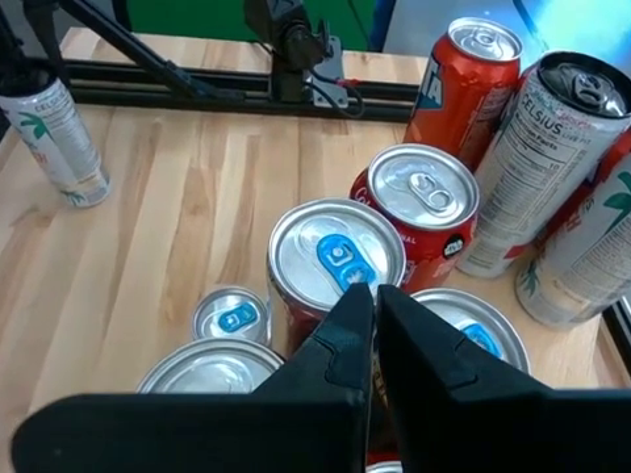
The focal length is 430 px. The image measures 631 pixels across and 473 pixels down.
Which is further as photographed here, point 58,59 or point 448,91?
point 58,59

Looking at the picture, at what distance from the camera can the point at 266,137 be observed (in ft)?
1.972

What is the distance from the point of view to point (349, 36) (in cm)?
157.2

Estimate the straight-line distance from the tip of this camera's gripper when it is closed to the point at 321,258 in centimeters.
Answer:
5.3

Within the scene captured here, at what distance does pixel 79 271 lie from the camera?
45.9 cm

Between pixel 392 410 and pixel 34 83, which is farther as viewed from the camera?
pixel 34 83

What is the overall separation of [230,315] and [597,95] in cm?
25.5

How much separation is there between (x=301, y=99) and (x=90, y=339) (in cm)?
40.9

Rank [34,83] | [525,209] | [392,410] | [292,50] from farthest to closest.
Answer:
1. [292,50]
2. [34,83]
3. [525,209]
4. [392,410]

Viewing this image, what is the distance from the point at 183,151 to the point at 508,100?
0.416 m

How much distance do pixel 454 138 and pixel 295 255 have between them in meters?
0.212

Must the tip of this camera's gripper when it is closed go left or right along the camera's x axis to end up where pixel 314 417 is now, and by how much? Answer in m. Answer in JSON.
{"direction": "left", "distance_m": 0.018}

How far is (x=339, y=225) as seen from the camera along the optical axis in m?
0.169

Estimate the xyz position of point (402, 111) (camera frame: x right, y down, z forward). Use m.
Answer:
(0.134, -0.191, 0.641)

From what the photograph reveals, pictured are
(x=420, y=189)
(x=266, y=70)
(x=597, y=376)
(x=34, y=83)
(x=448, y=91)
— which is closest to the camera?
(x=420, y=189)

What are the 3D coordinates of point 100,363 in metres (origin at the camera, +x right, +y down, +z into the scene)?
(-0.197, 0.117, 0.406)

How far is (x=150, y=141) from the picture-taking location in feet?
1.899

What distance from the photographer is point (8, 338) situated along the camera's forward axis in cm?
41.3

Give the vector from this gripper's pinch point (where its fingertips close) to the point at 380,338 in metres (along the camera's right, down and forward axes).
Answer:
(-0.003, 0.005, -0.014)

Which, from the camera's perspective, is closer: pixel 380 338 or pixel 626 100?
pixel 380 338

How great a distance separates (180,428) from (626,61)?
3234mm

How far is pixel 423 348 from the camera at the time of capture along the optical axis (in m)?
0.070

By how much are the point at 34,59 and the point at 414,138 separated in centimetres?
36.1

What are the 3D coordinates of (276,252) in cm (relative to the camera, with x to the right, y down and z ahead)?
(-1.4, 0.6, 16.0)

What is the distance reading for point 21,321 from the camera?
1.387 feet

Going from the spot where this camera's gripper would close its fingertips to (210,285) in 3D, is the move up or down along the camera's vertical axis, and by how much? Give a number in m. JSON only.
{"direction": "down", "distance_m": 0.034}

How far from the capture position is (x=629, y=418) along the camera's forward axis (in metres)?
0.033
